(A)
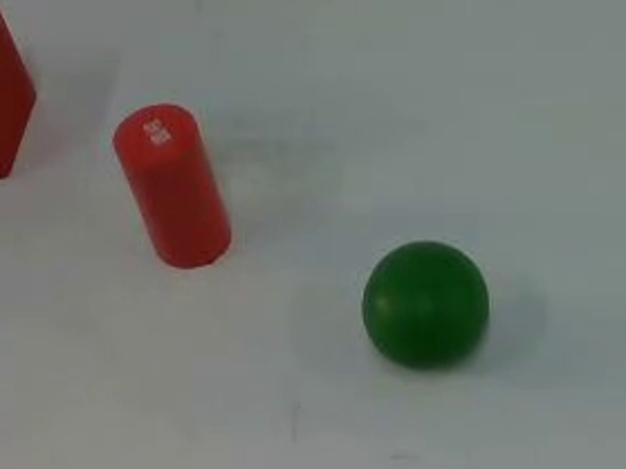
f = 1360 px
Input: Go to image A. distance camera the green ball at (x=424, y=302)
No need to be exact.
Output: 0.46 meters.
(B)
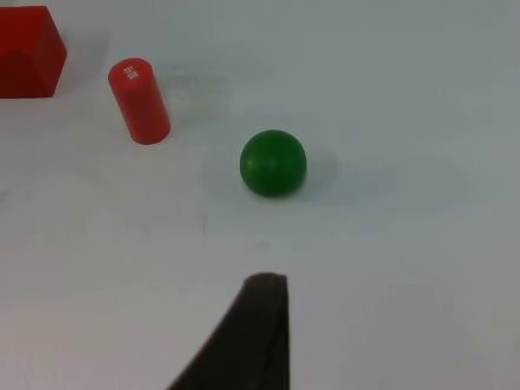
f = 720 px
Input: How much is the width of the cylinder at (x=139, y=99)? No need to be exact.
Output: 0.03 meters.
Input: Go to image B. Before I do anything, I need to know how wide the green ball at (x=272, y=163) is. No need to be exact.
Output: 0.04 meters.
